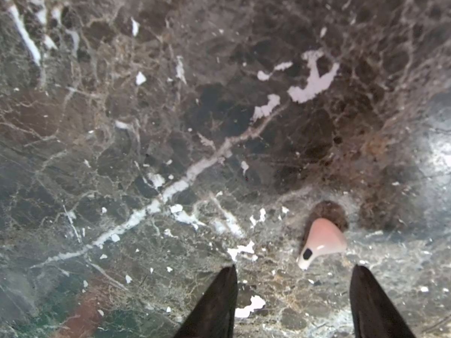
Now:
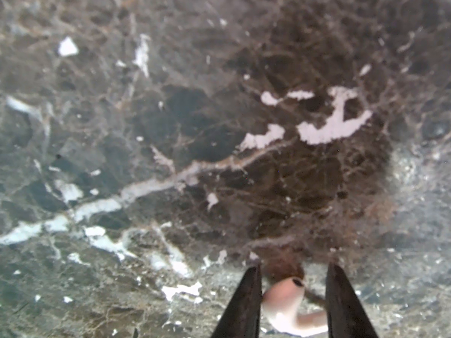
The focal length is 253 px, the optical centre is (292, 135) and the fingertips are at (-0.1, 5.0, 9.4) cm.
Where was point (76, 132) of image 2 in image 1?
[154, 135]
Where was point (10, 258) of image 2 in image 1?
[132, 239]
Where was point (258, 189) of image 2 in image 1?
[274, 150]
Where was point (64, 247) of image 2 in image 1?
[160, 225]
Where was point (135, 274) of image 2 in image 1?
[207, 240]
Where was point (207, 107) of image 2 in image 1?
[225, 94]
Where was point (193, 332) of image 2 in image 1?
[258, 289]
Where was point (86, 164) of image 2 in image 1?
[163, 157]
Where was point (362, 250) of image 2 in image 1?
[370, 189]
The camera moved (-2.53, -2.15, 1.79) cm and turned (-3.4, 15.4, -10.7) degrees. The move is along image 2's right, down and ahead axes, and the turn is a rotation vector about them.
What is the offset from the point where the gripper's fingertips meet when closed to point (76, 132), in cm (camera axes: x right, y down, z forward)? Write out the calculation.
In image 1: (154, 135)
Lens distortion: small
Without the rotation = (154, 135) rotated by (3.4, -15.4, 10.7) degrees = (52, 80)
Disparity in y = 80 − 132 = -52 px
Pixels from centre = 80 − 135 = -55 px
Depth = (focal length × move down − pixels from centre × move ahead) / disparity = (253 × (-2.15) − (-55) × 1.79) / (-52) = (-543.95 − (-98.45)) / (-52) = -445.5 / (-52) = 8.6 cm
Right of the camera = (x − centre x) × depth / focal length = (76 − 292) × 8.6 / 253 = -7.3 cm
Down from the camera = (y − centre y) × depth / focal length = (132 − 135) × 8.6 / 253 = -0.1 cm
Offset = (right, down, depth) − fingertips = (-7.3, -0.1, 8.6) − (-0.1, 5.0, 9.4) = (-7.2, -5.1, -0.8) cm
Between the fingers? no
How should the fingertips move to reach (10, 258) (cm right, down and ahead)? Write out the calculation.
In image 1: (132, 239)
Lens distortion: small
Without the rotation = (132, 239) rotated by (3.4, -15.4, 10.7) degrees = (-2, 201)
Disparity in y = 201 − 258 = -57 px
Pixels from centre = 201 − 135 = 66 px
Depth = (focal length × move down − pixels from centre × move ahead) / disparity = (253 × (-2.15) − 66 × 1.79) / (-57) = (-543.95 − 118.14) / (-57) = -662.09 / (-57) = 11.6 cm
Right of the camera ≈ -13.0 cm
Down from the camera ≈ 5.3 cm
Offset = (right, down, depth) − fingertips = (-13.0, 5.3, 11.6) − (-0.1, 5.0, 9.4) = (-12.9, 0.3, 2.2) cm
Between the fingers? no
